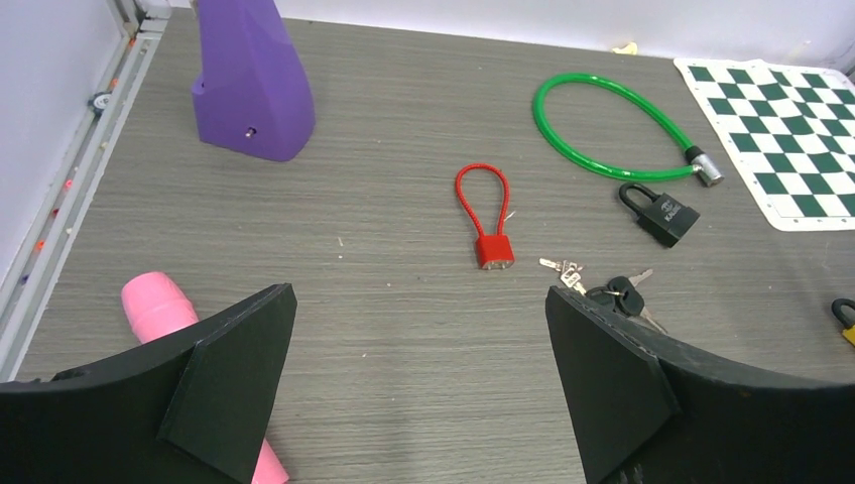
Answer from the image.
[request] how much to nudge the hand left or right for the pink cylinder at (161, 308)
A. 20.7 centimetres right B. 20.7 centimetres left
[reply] B
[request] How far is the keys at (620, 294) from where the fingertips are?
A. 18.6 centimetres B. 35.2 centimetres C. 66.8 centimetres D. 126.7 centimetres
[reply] B
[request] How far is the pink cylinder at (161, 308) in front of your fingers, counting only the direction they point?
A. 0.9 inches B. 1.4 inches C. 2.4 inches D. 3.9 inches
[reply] D
